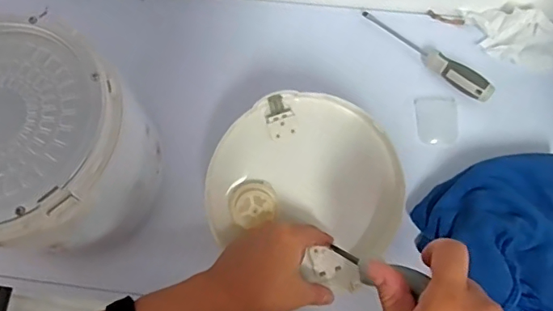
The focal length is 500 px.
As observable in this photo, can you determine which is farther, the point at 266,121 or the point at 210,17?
the point at 210,17

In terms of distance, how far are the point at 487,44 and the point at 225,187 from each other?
1.244 ft

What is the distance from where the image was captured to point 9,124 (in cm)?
41.9

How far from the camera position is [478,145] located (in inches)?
23.37

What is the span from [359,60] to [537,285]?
0.33m

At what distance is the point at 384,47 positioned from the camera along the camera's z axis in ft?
2.10

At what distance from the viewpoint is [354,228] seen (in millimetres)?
552

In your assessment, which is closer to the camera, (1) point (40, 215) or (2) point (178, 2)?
(1) point (40, 215)

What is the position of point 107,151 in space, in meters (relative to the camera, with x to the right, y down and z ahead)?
(-0.140, -0.004, 0.415)

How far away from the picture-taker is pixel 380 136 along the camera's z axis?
528mm

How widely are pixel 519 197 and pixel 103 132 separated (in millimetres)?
421

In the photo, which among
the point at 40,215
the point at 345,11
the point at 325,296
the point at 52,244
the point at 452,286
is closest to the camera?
the point at 452,286

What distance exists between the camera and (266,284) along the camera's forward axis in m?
0.45

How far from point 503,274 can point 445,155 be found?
0.16m

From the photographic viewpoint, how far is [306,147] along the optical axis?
0.54 meters

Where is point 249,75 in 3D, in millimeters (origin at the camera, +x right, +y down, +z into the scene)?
(-34, -101, 635)

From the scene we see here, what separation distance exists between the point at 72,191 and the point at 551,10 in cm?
59.6

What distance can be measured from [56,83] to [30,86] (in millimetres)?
23

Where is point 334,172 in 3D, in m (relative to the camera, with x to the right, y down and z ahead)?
(0.063, 0.019, 0.544)

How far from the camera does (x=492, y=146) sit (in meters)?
0.59

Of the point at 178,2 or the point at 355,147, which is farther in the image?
the point at 178,2

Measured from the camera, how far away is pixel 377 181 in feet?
1.77

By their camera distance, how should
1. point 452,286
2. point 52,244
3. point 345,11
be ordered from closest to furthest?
1. point 452,286
2. point 52,244
3. point 345,11
